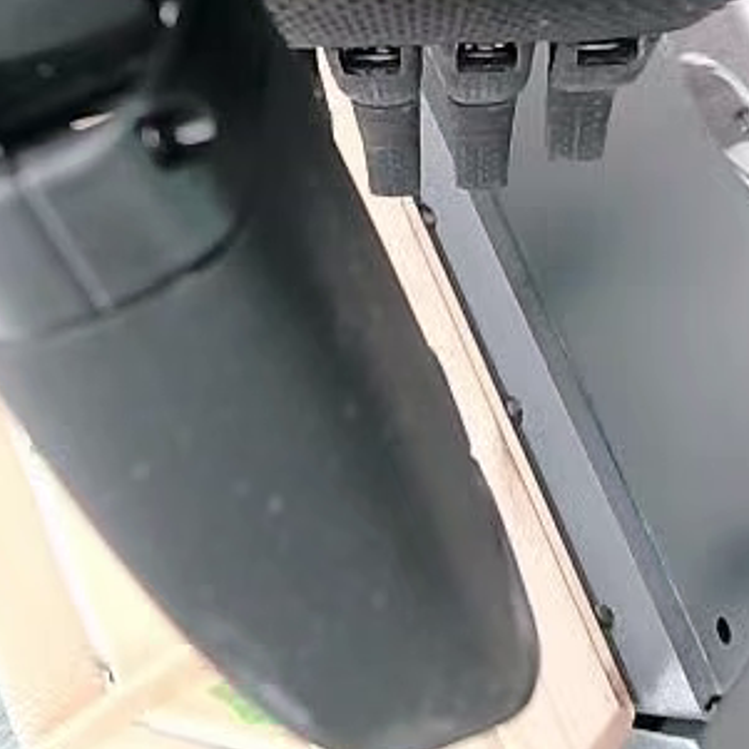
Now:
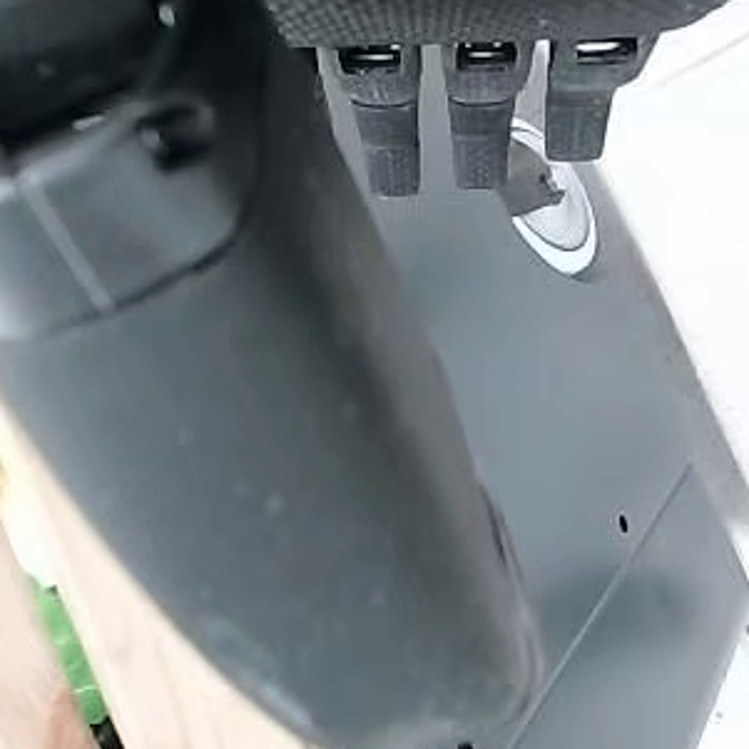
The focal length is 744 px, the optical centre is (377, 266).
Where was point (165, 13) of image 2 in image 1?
on the gripper
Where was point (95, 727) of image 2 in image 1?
hidden
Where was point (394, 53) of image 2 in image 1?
on the gripper
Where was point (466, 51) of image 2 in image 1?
on the gripper
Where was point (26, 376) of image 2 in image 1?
on the gripper
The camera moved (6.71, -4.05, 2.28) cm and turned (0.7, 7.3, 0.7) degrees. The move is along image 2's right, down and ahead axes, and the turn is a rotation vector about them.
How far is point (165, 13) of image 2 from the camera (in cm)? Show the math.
Match in image 1: it moves with the camera, so can't triangulate
Depth ≈ 5.4 cm
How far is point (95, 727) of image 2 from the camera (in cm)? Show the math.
Match in image 1: hidden, so can't triangulate
Depth ≈ 25.5 cm
